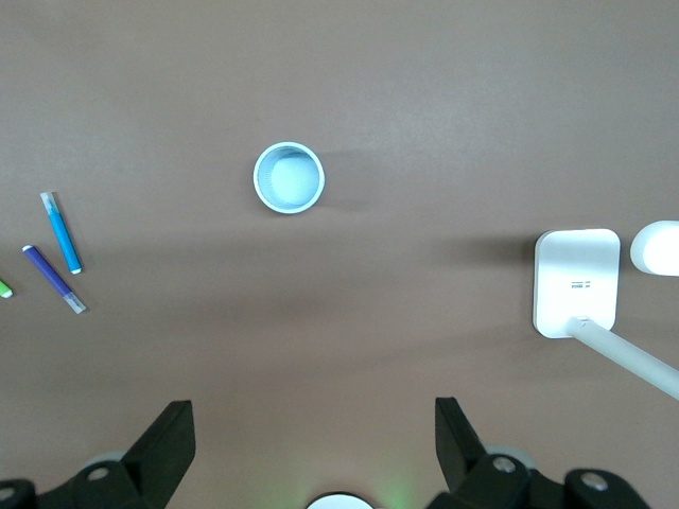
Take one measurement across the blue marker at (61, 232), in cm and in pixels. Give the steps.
True size ≈ 13.2 cm
Edge pixels: (46, 192), (77, 272)
Size in the image = √((77 - 46)² + (272 - 192)²) = 86 px
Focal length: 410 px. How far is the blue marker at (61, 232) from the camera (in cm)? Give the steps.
Depth = focal length · true size / size in the image = 410 · 13.2 / 86 = 62.9 cm
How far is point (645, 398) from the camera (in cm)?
66.4
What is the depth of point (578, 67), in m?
0.571
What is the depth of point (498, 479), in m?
0.098
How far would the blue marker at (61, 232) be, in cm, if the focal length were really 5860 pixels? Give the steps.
Depth = focal length · true size / size in the image = 5860 · 13.2 / 86 = 899.4 cm
